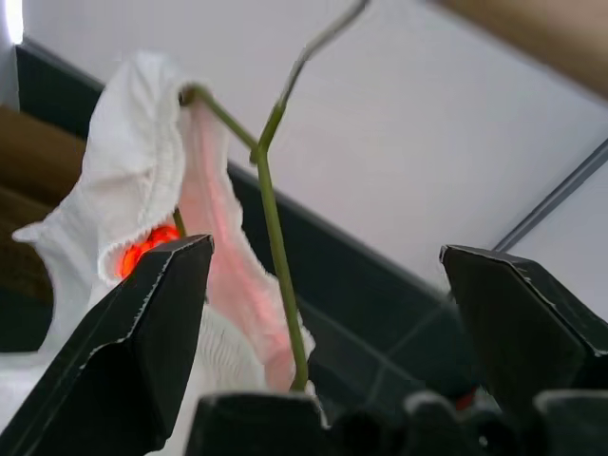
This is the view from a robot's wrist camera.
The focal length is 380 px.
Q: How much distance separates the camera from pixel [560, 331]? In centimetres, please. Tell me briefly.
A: Depth: 6.2 cm.
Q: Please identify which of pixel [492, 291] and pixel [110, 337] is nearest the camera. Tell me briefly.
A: Closer: pixel [110, 337]
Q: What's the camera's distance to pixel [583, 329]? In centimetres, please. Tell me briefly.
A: Depth: 6.1 cm.
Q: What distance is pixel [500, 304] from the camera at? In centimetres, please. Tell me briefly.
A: 7.7 cm, roughly.
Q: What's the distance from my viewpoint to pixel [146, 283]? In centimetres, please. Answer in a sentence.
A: Pixel [146, 283] sits about 6.8 cm away.
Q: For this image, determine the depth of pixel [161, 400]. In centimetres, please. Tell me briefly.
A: Close to 6.7 cm.
